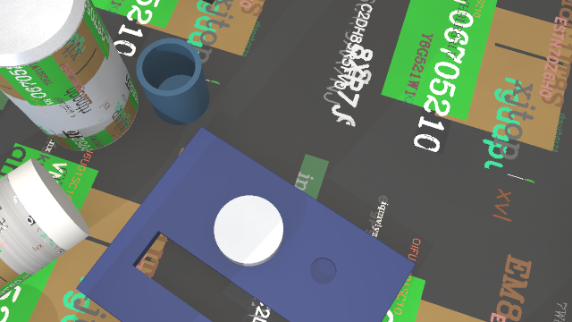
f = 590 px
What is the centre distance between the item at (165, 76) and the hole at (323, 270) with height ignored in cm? 15
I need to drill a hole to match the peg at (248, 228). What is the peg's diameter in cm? 4
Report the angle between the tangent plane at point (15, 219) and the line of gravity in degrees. 73
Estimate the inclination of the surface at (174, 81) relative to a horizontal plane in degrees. 1
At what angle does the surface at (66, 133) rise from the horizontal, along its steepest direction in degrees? 90
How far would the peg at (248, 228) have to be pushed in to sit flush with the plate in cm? 1
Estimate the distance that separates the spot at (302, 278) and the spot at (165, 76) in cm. 16
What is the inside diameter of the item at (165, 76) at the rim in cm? 3
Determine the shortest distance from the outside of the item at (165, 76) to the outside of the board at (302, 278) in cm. 1
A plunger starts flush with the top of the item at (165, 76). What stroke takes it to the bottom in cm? 4
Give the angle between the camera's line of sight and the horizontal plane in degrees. 71
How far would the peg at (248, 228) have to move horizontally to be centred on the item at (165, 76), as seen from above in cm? 11
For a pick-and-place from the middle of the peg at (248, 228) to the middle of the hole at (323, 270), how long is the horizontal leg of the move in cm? 5
